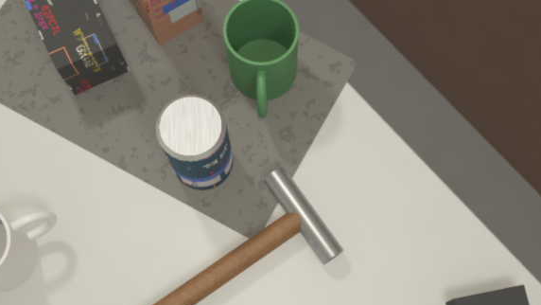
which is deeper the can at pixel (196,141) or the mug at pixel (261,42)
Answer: the mug
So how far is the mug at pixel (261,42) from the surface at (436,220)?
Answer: 0.282 m
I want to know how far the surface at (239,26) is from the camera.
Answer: 0.825 m
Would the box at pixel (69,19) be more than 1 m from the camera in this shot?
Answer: nope
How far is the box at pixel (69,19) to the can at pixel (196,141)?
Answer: 0.209 m
